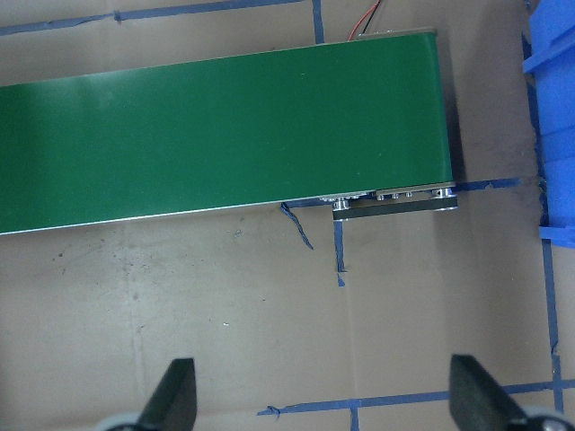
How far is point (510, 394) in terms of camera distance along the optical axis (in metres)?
0.487

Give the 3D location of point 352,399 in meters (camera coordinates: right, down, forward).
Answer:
(0.074, 0.216, 0.491)

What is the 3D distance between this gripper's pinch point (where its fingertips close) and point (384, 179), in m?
0.285

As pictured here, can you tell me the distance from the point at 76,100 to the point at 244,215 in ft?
0.697

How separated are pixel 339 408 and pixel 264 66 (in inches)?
15.41

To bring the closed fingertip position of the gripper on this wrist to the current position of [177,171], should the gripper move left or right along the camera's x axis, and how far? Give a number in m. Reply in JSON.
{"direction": "left", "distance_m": 0.124}

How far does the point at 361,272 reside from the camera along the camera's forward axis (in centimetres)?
48.9

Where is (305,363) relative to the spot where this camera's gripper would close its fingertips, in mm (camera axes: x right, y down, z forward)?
(7, 116, 331)

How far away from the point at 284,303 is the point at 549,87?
1.242ft

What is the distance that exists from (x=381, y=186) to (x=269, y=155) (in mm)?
115

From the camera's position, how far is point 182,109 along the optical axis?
0.421 metres

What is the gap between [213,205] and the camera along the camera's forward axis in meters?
0.420

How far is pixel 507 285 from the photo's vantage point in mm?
486

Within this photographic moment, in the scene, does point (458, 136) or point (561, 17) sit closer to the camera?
point (561, 17)

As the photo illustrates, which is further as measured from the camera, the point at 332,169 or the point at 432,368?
the point at 432,368

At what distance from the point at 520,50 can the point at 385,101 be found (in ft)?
0.657

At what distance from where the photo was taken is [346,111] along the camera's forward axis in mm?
417

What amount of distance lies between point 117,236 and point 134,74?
7.44 inches

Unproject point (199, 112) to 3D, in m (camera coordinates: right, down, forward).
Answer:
(-0.090, -0.104, 0.420)

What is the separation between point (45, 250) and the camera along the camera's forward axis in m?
0.496

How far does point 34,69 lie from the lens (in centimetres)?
49.5

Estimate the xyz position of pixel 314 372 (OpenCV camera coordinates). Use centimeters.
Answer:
(3.0, 18.4, 49.1)

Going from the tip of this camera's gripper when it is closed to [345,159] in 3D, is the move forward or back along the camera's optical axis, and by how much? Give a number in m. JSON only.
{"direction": "forward", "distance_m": 0.257}

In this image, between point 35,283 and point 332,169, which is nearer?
point 332,169

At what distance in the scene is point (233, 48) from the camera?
1.609 ft
